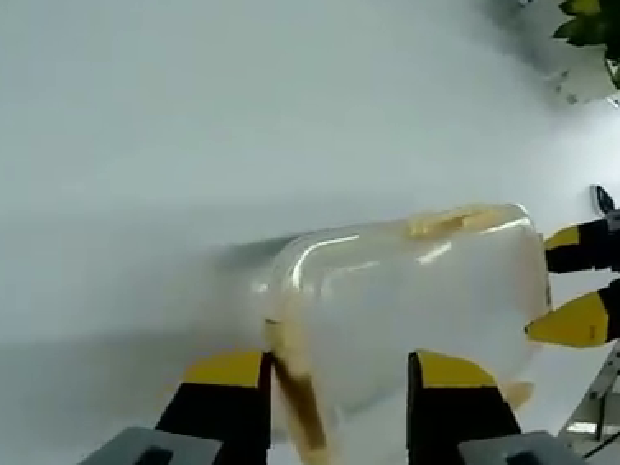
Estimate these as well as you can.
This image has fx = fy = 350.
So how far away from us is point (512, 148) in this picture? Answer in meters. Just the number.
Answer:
0.326
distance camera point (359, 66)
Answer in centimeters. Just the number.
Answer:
24.0
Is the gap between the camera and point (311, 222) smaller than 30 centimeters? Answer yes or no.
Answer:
yes
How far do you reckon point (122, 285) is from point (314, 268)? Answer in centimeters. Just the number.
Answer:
10.0
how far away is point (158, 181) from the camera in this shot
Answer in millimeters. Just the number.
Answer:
167
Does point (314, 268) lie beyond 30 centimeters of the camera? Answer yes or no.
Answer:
no
